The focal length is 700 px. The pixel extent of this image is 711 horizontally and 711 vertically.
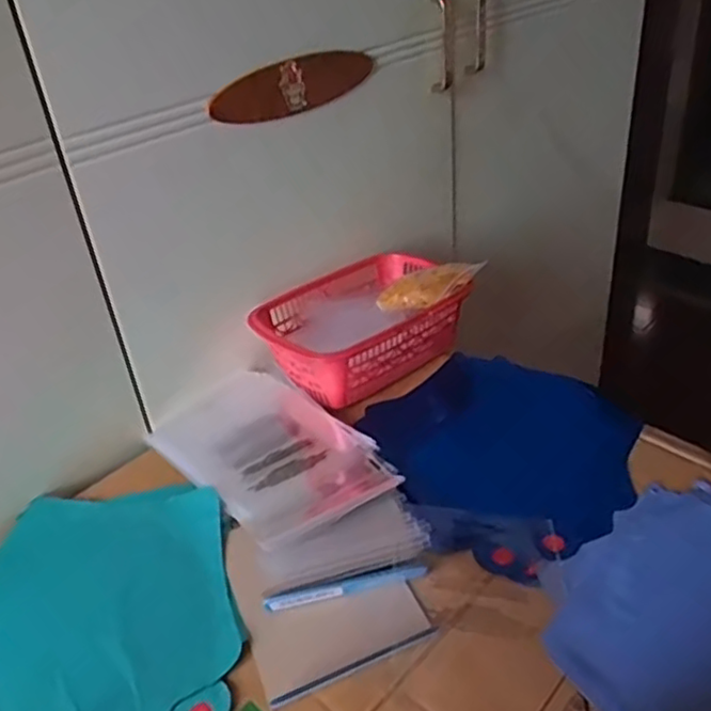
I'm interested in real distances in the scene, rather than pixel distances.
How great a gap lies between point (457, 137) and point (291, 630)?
629 millimetres

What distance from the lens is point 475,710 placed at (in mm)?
436

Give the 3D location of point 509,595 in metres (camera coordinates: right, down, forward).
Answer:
(0.106, 0.163, 0.487)

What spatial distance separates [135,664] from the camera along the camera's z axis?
0.486m

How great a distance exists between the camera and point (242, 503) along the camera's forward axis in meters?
0.584

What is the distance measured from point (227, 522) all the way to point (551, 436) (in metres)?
0.290

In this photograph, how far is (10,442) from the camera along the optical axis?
65.6 centimetres

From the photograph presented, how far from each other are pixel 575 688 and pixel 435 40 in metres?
0.620

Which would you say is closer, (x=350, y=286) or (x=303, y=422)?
(x=303, y=422)

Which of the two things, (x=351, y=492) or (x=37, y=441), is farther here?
(x=37, y=441)

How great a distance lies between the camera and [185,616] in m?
0.511

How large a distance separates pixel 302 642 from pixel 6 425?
0.353m

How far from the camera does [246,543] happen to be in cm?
55.6

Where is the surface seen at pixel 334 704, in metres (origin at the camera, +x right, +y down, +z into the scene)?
(-0.013, 0.216, 0.450)

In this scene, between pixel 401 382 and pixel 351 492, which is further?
pixel 401 382

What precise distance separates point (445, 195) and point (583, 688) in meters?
0.620

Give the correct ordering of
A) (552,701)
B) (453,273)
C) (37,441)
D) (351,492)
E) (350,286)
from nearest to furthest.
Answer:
(552,701) → (351,492) → (37,441) → (453,273) → (350,286)

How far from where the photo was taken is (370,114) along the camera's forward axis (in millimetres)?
819

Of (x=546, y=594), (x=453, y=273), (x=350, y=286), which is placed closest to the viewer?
(x=546, y=594)

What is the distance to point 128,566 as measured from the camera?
1.813ft

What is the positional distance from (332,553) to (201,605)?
0.329ft

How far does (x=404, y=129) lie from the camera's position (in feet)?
2.726

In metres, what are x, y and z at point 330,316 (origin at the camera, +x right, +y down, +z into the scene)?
(-0.027, -0.043, 0.761)
